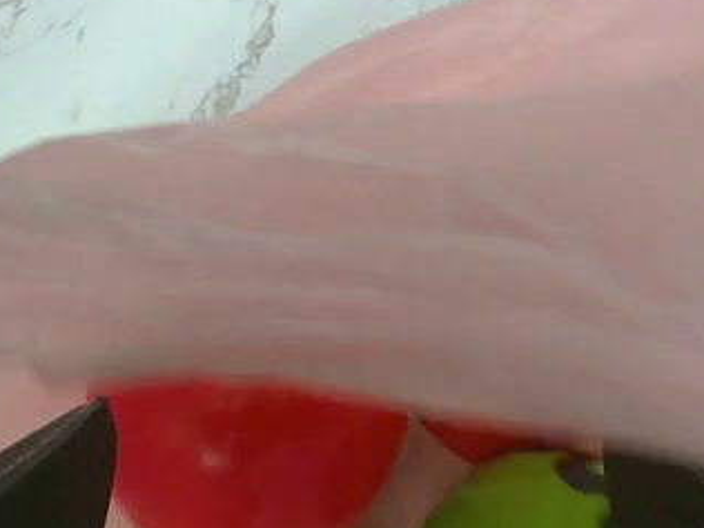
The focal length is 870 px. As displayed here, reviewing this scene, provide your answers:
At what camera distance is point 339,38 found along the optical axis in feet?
1.24

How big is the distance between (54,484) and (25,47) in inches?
14.25

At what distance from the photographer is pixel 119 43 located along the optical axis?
0.42 meters

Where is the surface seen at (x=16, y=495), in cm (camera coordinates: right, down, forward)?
(-4.2, 2.9, 10.7)

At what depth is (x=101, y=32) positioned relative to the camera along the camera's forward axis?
42.2 centimetres

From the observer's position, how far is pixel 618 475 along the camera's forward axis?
142mm

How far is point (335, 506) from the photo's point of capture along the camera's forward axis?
203mm

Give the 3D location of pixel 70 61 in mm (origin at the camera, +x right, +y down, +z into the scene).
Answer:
(-134, -96, 420)

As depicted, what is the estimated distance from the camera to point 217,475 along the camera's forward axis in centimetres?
19.1

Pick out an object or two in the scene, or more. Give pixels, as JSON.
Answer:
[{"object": "pink film", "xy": [549, 194]}, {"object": "red fruit", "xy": [246, 462]}]

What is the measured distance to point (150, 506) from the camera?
0.20m

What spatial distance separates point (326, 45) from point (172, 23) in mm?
81

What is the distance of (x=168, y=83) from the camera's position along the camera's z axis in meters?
0.40
